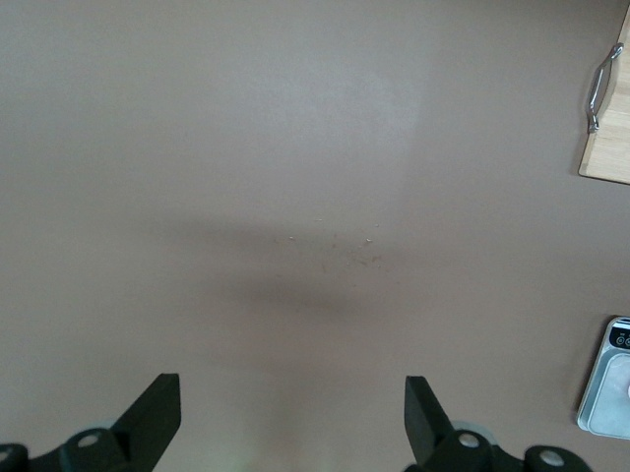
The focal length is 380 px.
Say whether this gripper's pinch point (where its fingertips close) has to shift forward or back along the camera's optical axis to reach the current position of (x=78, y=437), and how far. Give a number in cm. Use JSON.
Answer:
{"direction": "back", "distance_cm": 6.2}

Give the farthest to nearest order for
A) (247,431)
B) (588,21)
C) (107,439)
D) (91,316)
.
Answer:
(247,431)
(91,316)
(588,21)
(107,439)

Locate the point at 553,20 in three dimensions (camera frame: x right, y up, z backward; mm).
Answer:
(319, 298, -512)

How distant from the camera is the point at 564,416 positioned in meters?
0.64

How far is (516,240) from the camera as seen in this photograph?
0.58 meters

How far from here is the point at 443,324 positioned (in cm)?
60.6

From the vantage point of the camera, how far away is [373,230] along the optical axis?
1.877ft

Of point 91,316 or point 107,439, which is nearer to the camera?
point 107,439

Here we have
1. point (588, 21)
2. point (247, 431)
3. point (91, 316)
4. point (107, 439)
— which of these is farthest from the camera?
point (247, 431)

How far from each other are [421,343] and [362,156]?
311 millimetres

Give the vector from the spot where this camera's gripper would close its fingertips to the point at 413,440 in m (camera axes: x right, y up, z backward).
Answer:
(0.045, -0.009, 0.029)

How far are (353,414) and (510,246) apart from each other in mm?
372

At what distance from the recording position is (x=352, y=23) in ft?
1.67

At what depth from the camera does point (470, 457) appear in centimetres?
9.7

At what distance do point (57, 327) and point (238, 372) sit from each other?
295 millimetres

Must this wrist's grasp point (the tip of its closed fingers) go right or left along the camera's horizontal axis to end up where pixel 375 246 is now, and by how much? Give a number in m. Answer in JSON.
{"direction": "right", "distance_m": 0.097}

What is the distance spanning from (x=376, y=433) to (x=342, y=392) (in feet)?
0.32

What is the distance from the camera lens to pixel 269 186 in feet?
1.82

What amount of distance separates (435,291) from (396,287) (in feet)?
0.20

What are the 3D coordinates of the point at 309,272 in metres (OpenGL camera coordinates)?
(-0.013, -0.050, -0.585)

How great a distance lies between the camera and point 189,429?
0.64m

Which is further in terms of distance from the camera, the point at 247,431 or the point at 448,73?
the point at 247,431

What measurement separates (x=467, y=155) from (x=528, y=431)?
48.4 cm

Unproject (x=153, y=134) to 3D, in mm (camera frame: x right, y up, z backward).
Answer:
(-234, 150, -538)

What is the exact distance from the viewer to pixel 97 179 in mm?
551

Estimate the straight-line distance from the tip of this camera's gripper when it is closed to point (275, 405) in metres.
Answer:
0.52

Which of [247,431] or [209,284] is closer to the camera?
[209,284]
